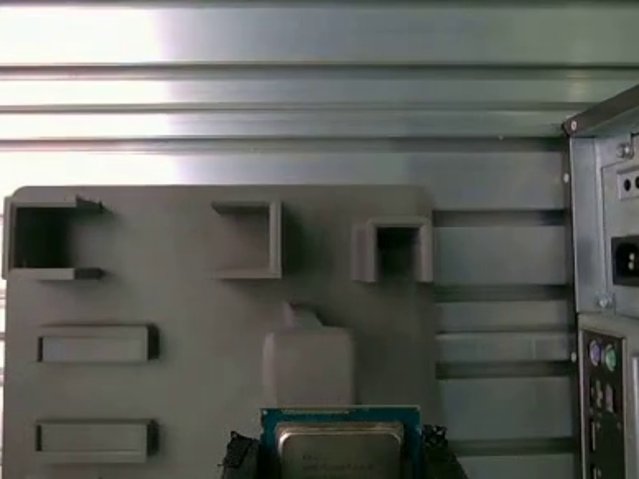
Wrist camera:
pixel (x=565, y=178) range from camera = 34.7 centimeters
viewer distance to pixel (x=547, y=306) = 34.9 centimeters
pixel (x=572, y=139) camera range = 34.3 centimeters
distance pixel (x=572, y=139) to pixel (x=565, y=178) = 2.1 centimeters
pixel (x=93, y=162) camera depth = 33.9 centimeters
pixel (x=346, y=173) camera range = 34.5 centimeters
